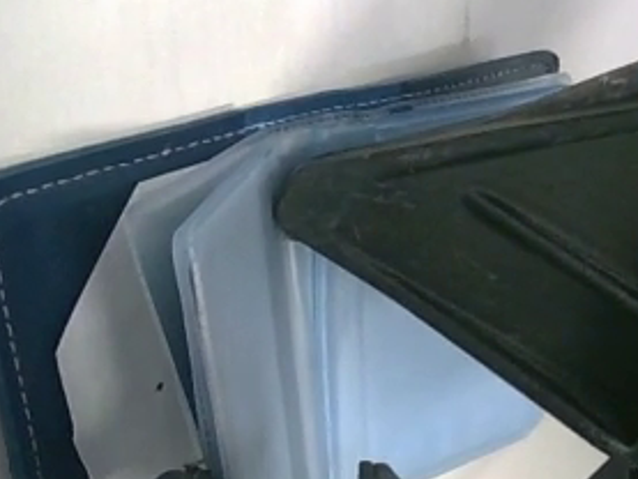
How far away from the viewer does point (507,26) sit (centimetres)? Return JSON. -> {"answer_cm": 23.7}
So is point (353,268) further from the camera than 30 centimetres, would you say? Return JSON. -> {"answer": false}
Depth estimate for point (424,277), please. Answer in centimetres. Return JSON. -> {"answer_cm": 16.9}
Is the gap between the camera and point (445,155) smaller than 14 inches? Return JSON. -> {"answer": true}
